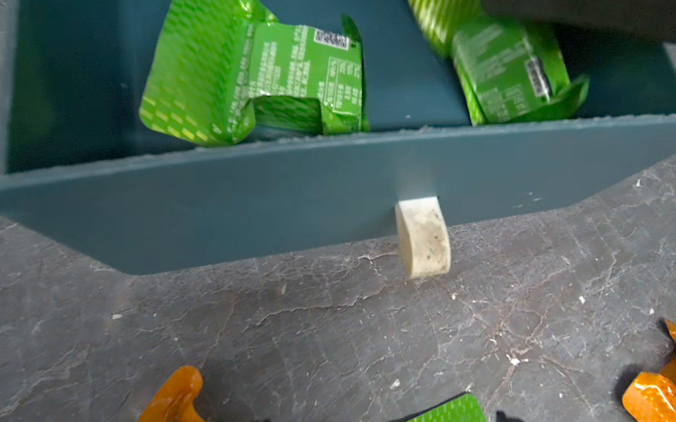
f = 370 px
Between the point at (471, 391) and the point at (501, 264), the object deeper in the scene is the point at (501, 264).
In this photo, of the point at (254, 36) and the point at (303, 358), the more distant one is the point at (303, 358).
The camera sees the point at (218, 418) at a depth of seventeen centimetres.
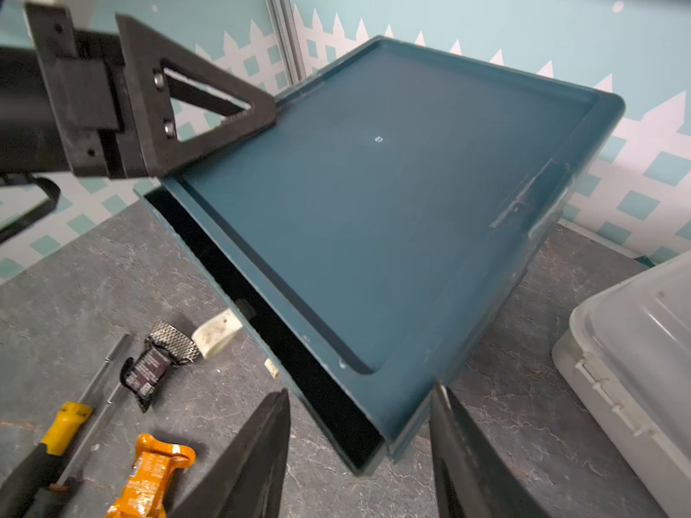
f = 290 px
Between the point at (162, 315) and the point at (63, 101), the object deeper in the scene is the point at (162, 315).
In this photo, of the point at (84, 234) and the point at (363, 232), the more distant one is the point at (84, 234).
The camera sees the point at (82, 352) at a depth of thirty-eight centimetres.
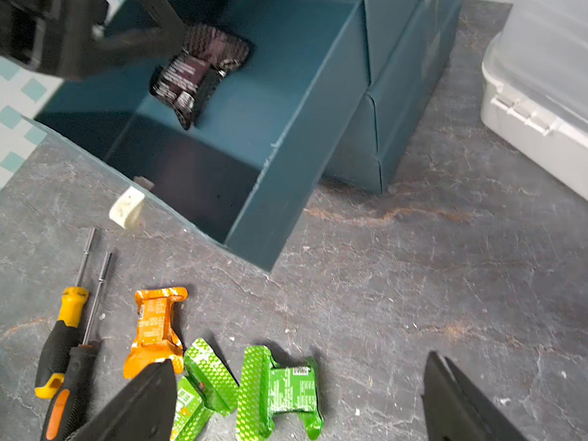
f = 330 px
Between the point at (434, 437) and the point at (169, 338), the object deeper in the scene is the point at (169, 338).
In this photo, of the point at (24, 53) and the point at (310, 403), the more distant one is the point at (310, 403).
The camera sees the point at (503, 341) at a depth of twenty-eight centimetres.
